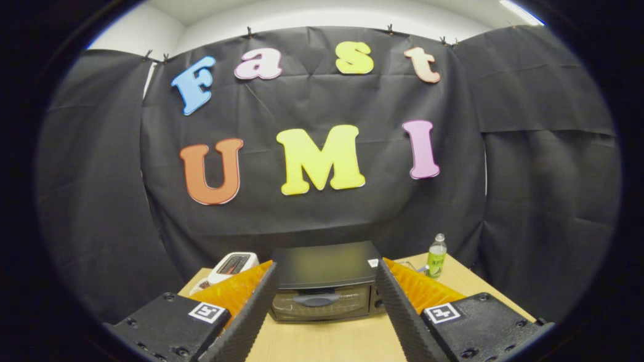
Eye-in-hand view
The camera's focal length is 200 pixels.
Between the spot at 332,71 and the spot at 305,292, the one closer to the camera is the spot at 305,292.
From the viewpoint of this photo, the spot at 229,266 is 52.4 centimetres away.
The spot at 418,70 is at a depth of 80.8 centimetres.
